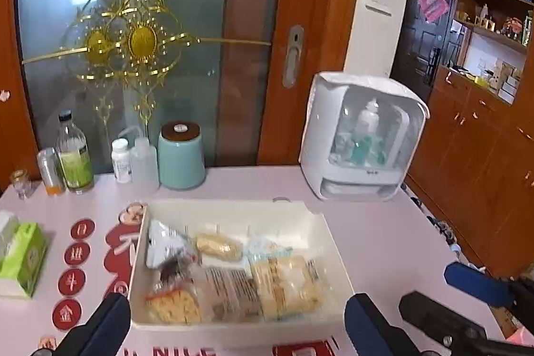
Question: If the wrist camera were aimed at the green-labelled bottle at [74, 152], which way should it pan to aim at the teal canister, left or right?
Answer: right

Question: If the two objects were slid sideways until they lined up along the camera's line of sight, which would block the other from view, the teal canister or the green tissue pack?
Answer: the green tissue pack

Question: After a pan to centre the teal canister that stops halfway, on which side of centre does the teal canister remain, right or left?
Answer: left

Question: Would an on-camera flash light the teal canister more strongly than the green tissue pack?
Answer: no

